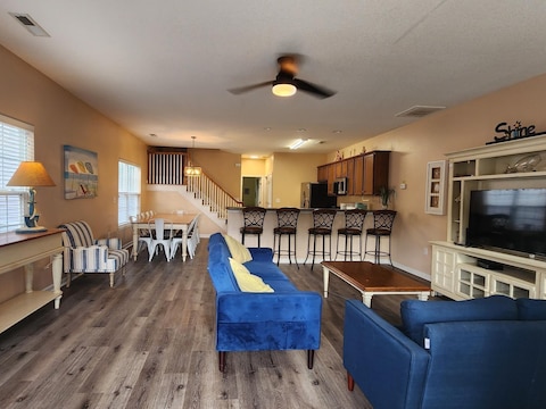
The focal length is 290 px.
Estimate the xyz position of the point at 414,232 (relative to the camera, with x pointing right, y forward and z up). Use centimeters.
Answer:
(260, 571, -52)

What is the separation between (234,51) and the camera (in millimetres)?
2855

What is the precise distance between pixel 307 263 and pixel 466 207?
10.0 ft

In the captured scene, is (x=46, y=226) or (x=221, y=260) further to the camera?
(x=46, y=226)

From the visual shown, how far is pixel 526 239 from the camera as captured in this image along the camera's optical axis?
346 cm

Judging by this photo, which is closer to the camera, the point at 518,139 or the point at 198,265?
the point at 518,139

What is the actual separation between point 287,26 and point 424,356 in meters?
2.52

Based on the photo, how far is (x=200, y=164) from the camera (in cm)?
984

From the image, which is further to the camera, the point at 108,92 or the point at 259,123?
the point at 259,123

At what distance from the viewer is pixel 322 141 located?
769 cm

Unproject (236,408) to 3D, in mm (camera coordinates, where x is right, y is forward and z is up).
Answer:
(-258, 1910, -1357)

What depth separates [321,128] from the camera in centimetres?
626

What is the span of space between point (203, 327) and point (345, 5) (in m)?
3.18

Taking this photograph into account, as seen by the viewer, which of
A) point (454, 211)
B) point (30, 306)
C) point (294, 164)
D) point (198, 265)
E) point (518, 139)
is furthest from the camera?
point (294, 164)

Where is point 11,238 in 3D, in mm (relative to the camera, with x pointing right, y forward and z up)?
(-2440, 2468, -312)

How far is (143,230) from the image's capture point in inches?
246

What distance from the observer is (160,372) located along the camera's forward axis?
2.23 metres

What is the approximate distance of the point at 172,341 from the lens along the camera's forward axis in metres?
2.70

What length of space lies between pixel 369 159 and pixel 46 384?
650 centimetres

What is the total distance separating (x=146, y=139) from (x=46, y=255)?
17.9ft

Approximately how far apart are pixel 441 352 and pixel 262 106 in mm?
3993

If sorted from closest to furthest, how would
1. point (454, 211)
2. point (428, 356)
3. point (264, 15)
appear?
1. point (428, 356)
2. point (264, 15)
3. point (454, 211)

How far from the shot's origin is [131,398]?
1920 mm
